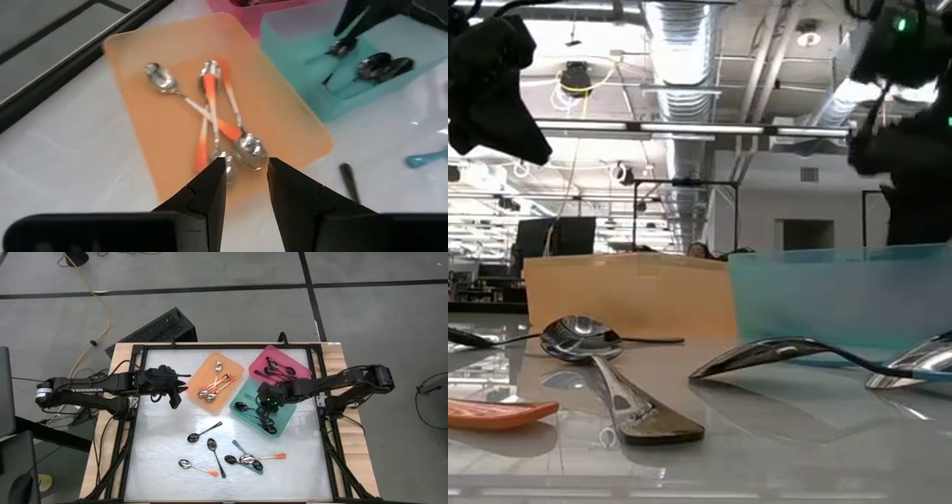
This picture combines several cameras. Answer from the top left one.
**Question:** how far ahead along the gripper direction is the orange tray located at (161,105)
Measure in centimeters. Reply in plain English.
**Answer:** 21.0 centimetres or so.

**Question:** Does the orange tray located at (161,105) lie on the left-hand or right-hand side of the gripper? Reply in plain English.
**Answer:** Hmm, left.

